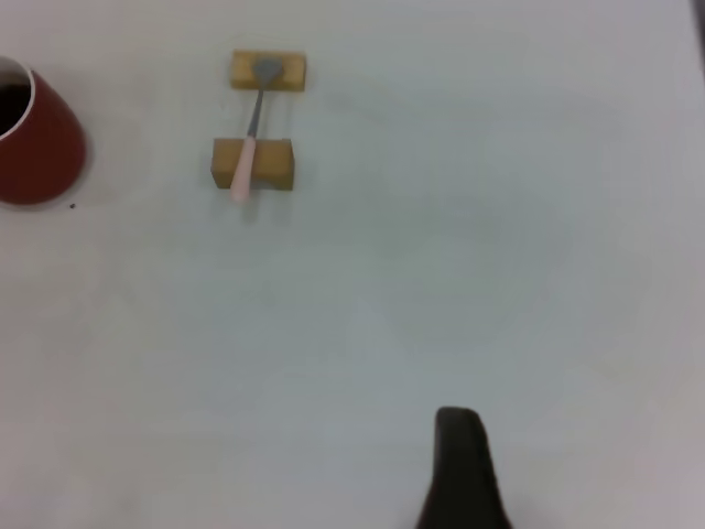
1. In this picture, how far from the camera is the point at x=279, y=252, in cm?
51.6cm
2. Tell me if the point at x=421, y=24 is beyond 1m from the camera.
no
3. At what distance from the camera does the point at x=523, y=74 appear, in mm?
574mm
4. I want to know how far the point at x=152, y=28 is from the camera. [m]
0.589m
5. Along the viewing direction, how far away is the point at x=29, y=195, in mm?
514mm
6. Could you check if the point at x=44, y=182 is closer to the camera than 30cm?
no
